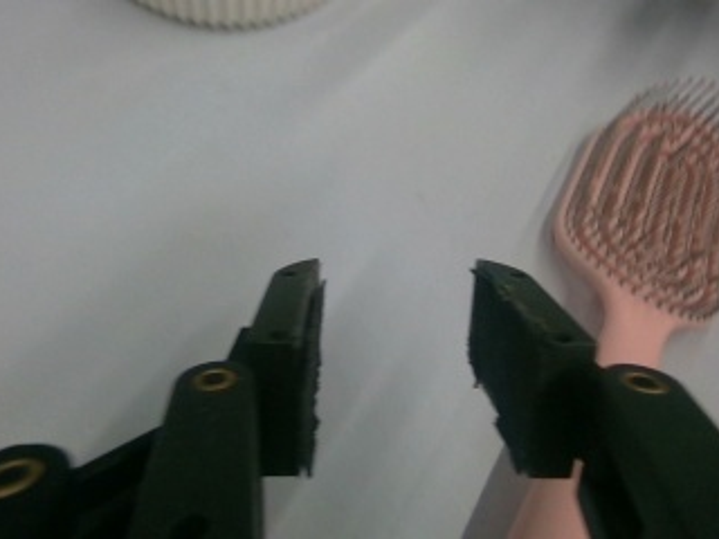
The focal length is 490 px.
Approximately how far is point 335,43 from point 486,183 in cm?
10.8

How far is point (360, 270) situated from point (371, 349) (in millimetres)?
31

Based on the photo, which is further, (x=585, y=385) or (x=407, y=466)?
(x=407, y=466)

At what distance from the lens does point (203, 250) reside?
0.589 feet

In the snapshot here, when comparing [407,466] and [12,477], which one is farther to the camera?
[407,466]

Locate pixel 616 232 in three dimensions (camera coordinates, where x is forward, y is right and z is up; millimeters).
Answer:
(196, 103, 15)

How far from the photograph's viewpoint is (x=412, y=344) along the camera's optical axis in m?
0.174

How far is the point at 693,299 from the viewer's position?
0.184 metres

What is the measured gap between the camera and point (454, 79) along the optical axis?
250 millimetres

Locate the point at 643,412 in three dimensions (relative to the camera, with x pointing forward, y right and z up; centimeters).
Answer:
(6.3, 3.7, -1.8)

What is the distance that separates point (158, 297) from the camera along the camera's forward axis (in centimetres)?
16.8

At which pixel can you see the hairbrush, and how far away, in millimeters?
[668,203], 212 millimeters

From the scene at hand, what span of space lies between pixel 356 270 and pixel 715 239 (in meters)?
0.160

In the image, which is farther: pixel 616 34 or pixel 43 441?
pixel 616 34

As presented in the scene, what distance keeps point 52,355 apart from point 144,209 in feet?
0.200

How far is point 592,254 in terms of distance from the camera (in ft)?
0.607

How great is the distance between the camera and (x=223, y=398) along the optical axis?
66mm

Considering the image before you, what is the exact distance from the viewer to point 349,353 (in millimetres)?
169
